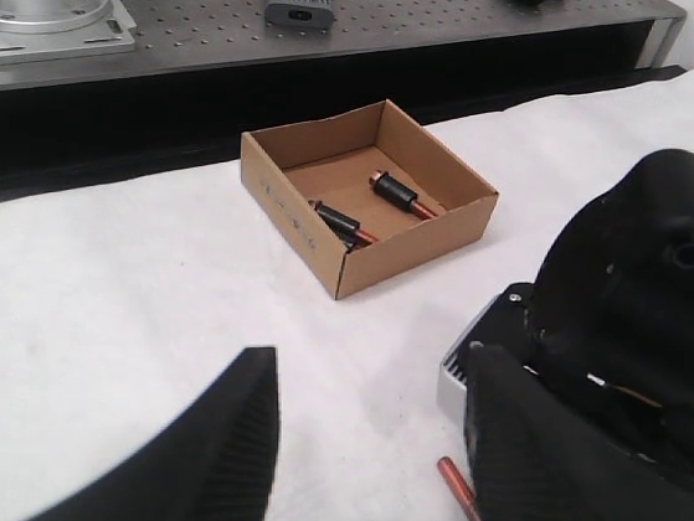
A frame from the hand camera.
Measured from the camera, the point at (337, 70) is 597 mm away.
Measured from the camera, the closer of the point at (560, 423) and the point at (312, 80) is the point at (560, 423).
Compared with the point at (602, 514), the point at (56, 232) is farther from the lens by 377 mm.
Of the point at (502, 182) and the point at (558, 109), the one in front from the camera's view is the point at (502, 182).
The Euclidean distance from the point at (312, 80) to the point at (560, 423) measures 545 mm.
